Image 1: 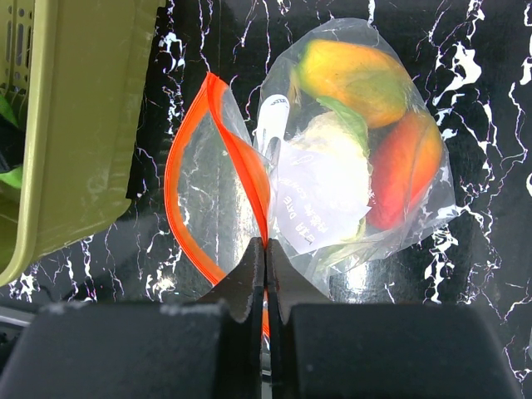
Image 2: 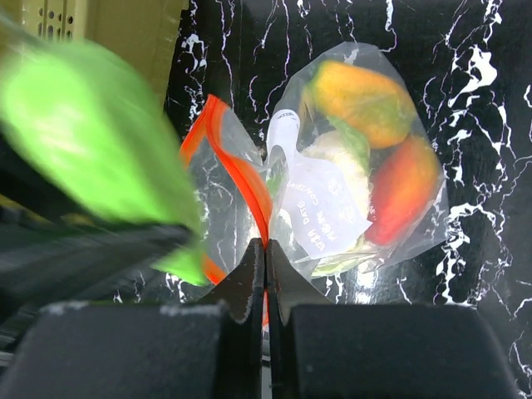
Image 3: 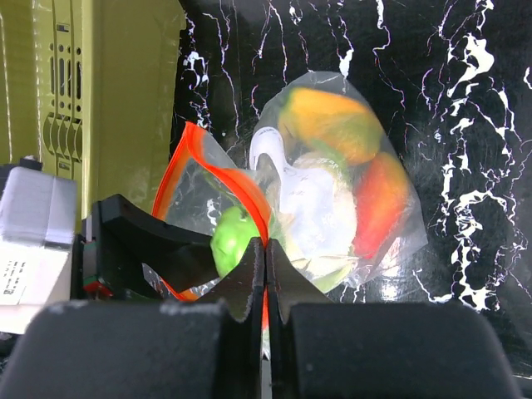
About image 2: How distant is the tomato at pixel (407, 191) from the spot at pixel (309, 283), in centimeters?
25 cm
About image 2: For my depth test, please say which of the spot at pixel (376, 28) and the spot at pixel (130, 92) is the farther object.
the spot at pixel (376, 28)
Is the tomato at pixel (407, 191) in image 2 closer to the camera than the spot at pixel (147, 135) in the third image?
yes
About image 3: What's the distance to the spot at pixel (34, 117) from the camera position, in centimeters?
48 cm
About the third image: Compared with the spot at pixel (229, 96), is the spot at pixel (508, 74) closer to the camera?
yes
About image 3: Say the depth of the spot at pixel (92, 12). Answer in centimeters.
25 cm
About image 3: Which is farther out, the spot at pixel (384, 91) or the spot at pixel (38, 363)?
the spot at pixel (384, 91)
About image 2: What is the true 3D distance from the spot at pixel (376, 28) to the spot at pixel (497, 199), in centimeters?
21 cm
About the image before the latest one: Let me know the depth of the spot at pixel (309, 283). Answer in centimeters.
9 cm
